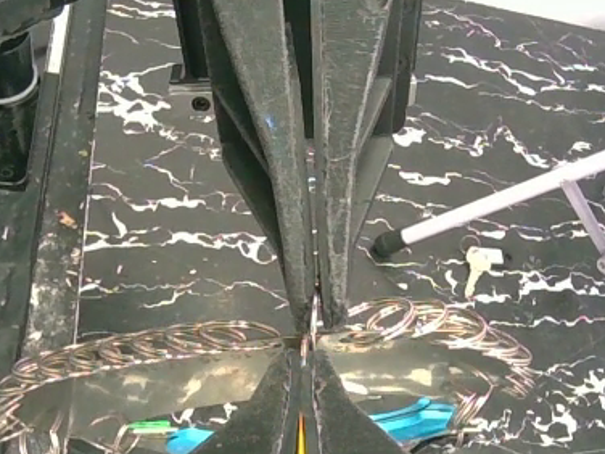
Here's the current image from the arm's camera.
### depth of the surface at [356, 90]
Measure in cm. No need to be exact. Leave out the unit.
15

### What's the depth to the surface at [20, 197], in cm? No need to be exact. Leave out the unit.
49

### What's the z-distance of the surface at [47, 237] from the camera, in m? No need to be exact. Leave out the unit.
0.48

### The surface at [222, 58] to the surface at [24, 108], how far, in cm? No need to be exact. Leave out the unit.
39

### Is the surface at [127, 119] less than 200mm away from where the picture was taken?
No.

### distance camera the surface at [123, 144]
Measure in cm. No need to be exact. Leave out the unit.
53

